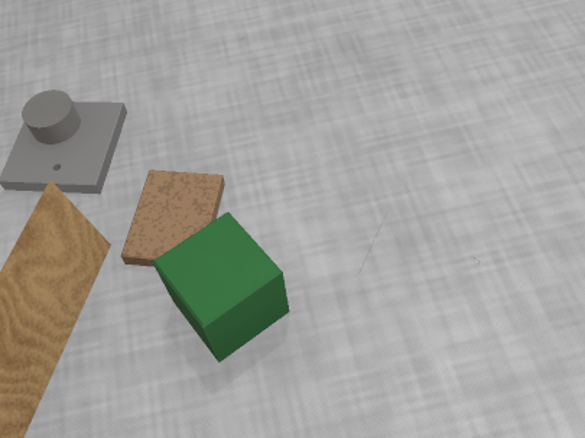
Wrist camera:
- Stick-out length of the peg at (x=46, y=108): 1.5 centimetres
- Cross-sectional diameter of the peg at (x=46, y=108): 3.0 centimetres
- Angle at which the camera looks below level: 56°
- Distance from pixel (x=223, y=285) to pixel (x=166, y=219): 7.9 centimetres
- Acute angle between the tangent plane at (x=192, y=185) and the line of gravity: 90°
